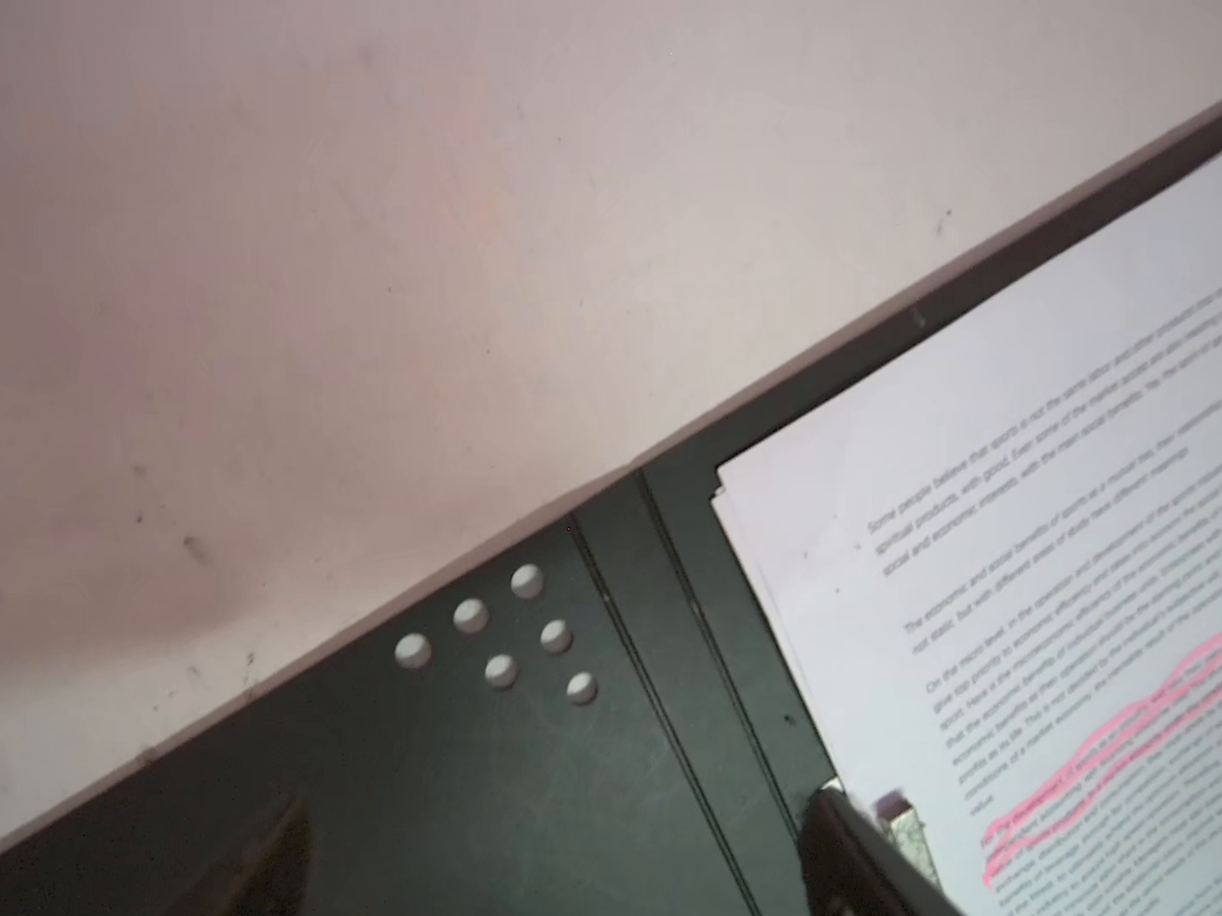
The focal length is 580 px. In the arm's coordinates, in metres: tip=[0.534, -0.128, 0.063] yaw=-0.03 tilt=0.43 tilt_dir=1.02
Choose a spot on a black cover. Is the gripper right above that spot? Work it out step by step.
Black cover: pixel (522, 803)
Spot straight below the gripper: (495, 708)
Offset right in the picture ~ 0.008 m
Offset up in the picture ~ -0.024 m
Picture right, in the arm's axes = (cos(yaw), sin(yaw)) = (cos(-0.03), sin(-0.03)) = (1.000, -0.030)
Picture up, in the arm's axes = (-sin(yaw), cos(yaw)) = (0.030, 1.000)
Move = offset right * picture right + offset up * picture up = 0.008 * (1.000, -0.030) + (-0.024) * (0.030, 1.000) = (0.007, -0.024) m
New position = tip + move = (0.534, -0.128) + (0.007, -0.024) = (0.541, -0.152) m
Distance to move = sqrt(0.007**2 + (-0.024)**2) = 0.025 m
Lined up (within 0.02 m)? 0.025 >= 0.02, so no
